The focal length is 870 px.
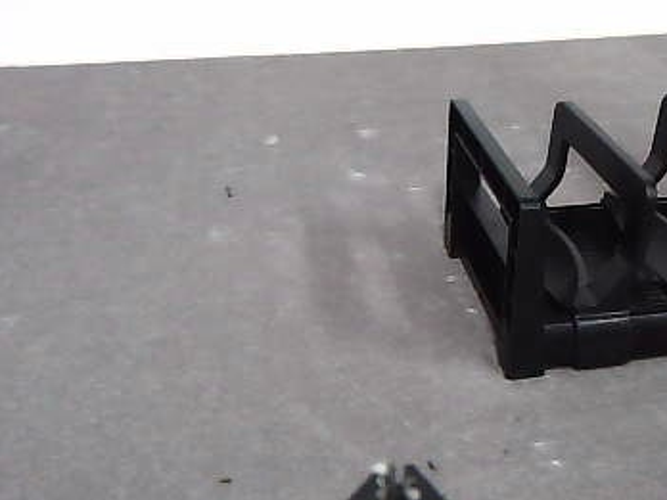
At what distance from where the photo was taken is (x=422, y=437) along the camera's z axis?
32.2 centimetres

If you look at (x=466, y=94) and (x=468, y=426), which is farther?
(x=466, y=94)

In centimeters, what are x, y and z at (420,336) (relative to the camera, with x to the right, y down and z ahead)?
(3.9, 3.8, 38.4)

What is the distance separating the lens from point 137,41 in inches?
30.80

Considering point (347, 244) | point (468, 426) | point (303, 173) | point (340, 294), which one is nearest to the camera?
point (468, 426)

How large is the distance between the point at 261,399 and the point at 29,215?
227 millimetres

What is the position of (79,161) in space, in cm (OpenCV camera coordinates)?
(-16.2, -5.5, 57.8)

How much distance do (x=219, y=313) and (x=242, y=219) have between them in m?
0.102

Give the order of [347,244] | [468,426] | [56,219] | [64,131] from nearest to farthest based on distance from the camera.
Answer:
[468,426] < [347,244] < [56,219] < [64,131]

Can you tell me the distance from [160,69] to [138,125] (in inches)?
5.29

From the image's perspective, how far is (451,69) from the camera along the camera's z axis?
2.421 ft

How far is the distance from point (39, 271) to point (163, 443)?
16.1cm

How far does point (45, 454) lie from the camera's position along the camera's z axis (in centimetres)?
32.3

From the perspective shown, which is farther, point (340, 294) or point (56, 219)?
point (56, 219)

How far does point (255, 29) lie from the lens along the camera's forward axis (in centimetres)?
78.9

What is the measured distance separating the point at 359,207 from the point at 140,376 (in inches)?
7.36

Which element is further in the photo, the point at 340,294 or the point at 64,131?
the point at 64,131

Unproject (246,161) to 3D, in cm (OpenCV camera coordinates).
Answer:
(-5.6, -5.6, 57.1)

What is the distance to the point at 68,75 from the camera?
29.46 inches

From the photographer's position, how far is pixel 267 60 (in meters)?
0.775

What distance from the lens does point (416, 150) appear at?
58.3 centimetres

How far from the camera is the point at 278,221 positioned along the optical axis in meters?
0.494

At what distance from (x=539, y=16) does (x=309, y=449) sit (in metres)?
0.603
